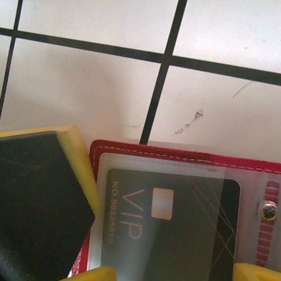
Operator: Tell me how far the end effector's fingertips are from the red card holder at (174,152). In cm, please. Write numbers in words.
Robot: five centimetres
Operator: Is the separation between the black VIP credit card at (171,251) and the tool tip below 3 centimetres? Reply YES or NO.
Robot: YES
